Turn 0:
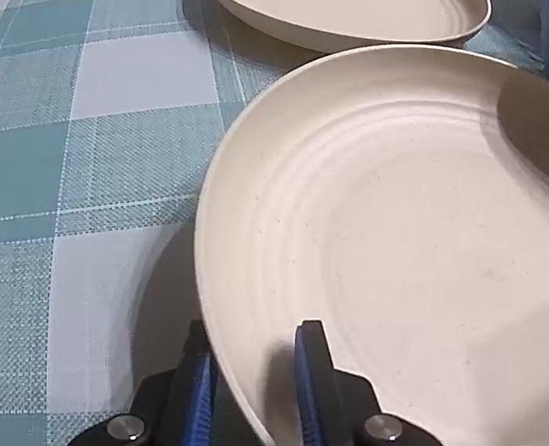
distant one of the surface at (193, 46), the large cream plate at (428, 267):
the surface at (193, 46)
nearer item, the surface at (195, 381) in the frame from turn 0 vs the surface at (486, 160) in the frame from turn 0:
the surface at (195, 381) in the frame from turn 0
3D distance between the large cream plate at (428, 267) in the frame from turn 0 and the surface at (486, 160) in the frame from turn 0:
7.3 cm
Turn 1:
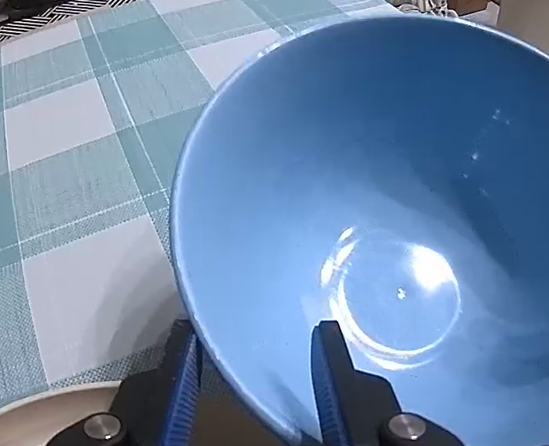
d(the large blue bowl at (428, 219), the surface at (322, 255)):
5.3 cm
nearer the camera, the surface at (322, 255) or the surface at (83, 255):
the surface at (322, 255)
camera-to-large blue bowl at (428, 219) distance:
20.7 cm
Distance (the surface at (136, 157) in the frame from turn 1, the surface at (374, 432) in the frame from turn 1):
29.9 cm
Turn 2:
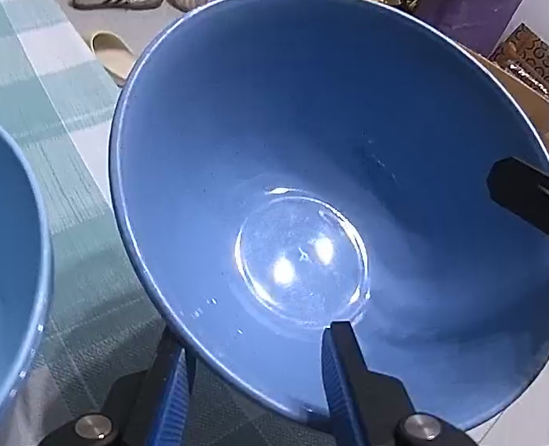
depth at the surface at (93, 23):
149.7 cm
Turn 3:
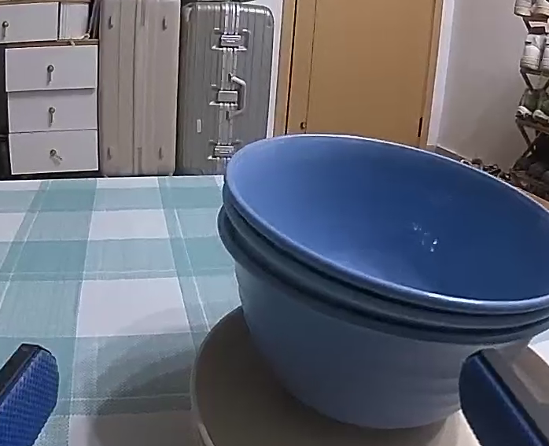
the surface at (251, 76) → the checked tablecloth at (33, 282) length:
198.6 cm
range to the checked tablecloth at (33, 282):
41.9 cm
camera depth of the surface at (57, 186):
67.6 cm
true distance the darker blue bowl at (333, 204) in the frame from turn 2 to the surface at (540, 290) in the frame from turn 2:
9.6 cm
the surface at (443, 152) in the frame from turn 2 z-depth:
19.6 cm
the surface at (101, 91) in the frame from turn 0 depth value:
26.5 cm
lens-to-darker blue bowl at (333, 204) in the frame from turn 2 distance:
20.9 cm
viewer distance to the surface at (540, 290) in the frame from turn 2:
16.0 cm
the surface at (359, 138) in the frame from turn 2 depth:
20.4 cm
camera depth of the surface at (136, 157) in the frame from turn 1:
33.7 cm
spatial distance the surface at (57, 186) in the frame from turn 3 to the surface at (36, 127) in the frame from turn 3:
159.3 cm
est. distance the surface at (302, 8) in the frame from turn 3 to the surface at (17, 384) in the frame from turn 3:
305.7 cm
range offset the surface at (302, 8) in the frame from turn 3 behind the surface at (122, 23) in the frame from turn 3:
85.1 cm
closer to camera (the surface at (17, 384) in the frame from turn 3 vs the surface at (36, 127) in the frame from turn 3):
the surface at (17, 384) in the frame from turn 3
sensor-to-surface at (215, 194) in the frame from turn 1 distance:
14.7 cm
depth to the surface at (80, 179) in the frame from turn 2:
33.3 cm
